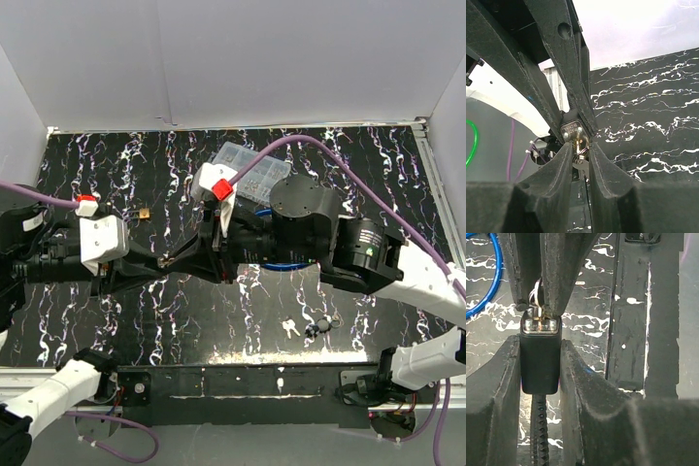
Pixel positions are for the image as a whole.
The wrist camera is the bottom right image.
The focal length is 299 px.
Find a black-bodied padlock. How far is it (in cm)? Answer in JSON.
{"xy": [539, 365], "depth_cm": 12.9}
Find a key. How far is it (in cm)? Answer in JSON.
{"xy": [536, 299], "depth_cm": 13.5}
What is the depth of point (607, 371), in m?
0.53
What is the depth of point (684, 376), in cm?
50.1
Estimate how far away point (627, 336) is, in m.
0.54
